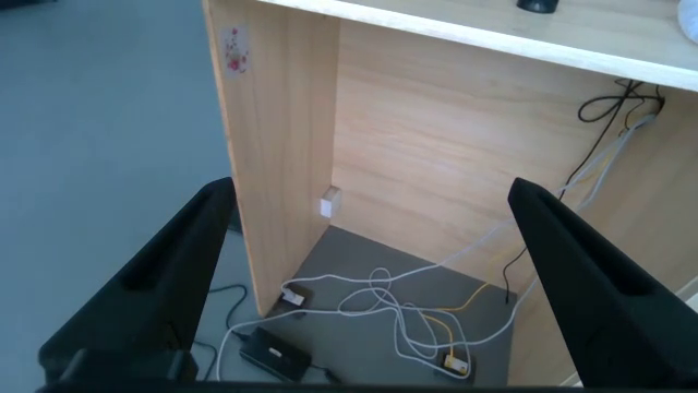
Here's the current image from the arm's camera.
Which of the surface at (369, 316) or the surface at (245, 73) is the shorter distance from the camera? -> The surface at (245, 73)
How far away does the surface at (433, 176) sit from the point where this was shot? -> 109.6 cm
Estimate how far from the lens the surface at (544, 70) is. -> 81.0 cm
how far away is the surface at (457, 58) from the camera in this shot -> 86.2 cm
